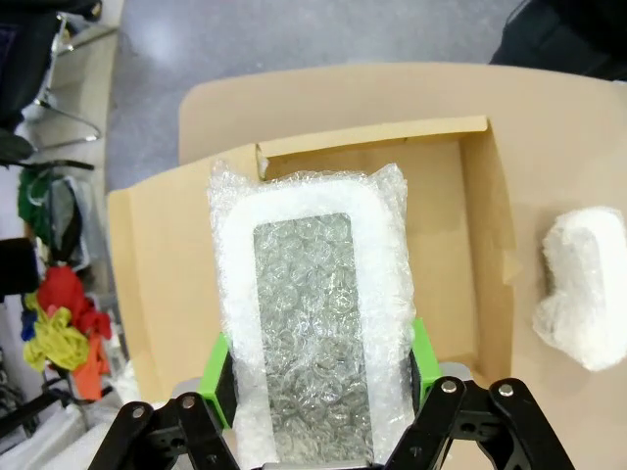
Depth reading at the point at (110, 82)? Reply in plain English.
It's 1.327 metres away.
Does the point at (54, 290) appear deeper in the image than the point at (434, 446)? (Y/N)
Y
What's farther from the viewpoint: the point at (407, 137) or the point at (201, 44)? Reply in plain English.
The point at (201, 44) lies farther out.
Report the depth value at the point at (586, 294). Reply in plain English.
0.253 metres, roughly.
How far does the point at (235, 97) lie from the point of view of this shot? Reply in plain English.
I'd say 0.352 metres.
Judging from the image, how far is the point at (54, 290) from the point at (110, 82)? Reply in plain English.
Looks like 0.946 metres.
